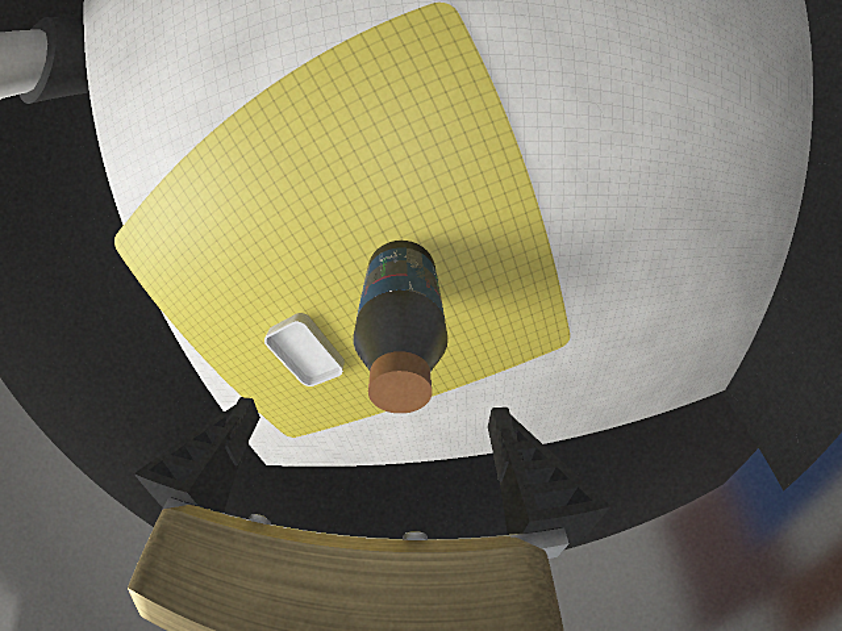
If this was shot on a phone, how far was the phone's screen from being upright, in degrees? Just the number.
55

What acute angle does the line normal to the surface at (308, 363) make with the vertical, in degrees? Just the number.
0

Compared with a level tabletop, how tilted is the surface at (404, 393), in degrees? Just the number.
0

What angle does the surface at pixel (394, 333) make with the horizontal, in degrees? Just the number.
61

